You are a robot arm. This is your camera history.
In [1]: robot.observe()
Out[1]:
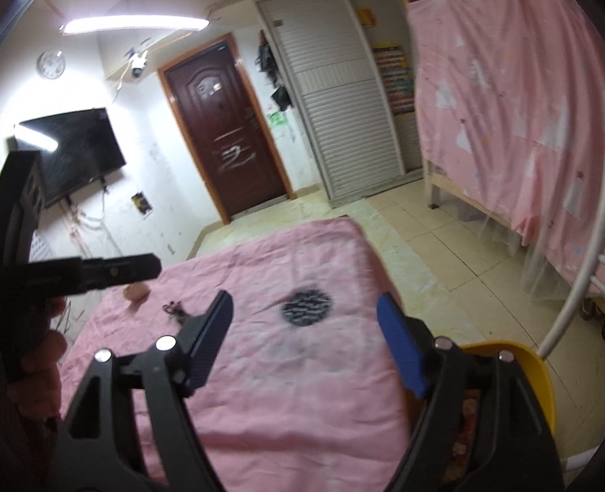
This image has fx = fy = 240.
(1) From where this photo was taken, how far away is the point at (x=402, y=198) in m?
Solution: 1.9
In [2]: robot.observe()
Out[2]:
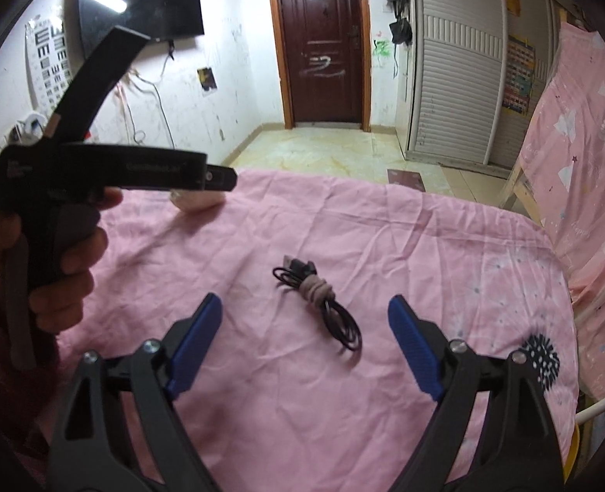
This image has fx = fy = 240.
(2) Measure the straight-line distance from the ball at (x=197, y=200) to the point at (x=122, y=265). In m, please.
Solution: 0.1
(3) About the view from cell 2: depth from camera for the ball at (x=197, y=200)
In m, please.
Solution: 0.2
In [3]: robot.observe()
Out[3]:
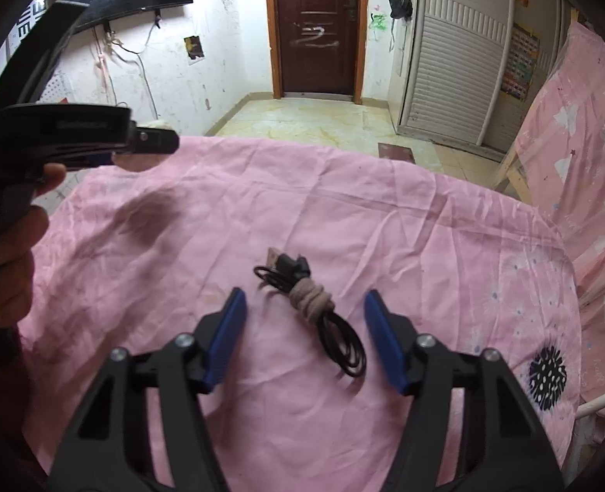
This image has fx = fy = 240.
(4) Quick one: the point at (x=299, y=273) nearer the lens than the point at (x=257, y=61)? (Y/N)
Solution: Y
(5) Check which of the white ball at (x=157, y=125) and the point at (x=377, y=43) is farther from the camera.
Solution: point at (x=377, y=43)
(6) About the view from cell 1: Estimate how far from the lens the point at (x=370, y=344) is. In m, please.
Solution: 0.2
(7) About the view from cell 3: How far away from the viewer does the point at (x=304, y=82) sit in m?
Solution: 2.0
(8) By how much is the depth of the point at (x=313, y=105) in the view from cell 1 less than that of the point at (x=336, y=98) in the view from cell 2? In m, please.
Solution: 0.4
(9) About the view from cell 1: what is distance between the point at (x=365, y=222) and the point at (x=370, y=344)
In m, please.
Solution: 1.7
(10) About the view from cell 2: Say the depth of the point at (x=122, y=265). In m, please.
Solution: 0.2
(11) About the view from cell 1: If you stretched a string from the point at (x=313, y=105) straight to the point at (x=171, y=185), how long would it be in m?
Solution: 1.7
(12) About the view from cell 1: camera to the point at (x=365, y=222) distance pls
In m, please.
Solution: 1.8
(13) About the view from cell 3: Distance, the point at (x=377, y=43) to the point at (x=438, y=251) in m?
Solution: 2.3
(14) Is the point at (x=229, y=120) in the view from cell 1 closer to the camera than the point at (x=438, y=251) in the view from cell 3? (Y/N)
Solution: N
